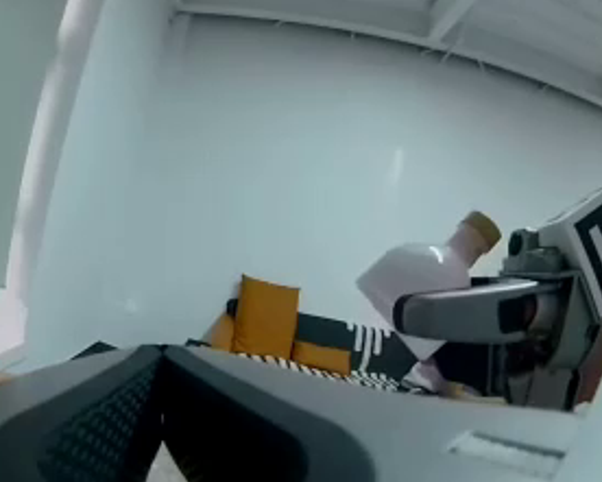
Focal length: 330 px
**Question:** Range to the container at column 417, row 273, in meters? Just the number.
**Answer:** 0.25

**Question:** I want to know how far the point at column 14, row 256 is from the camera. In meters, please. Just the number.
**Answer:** 1.07

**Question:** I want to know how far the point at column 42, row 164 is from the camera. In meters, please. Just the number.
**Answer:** 1.08

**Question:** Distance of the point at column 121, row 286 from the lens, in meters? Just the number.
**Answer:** 2.13

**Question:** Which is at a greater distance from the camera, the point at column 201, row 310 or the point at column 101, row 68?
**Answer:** point at column 201, row 310

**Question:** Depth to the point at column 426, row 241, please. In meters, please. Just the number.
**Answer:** 2.55

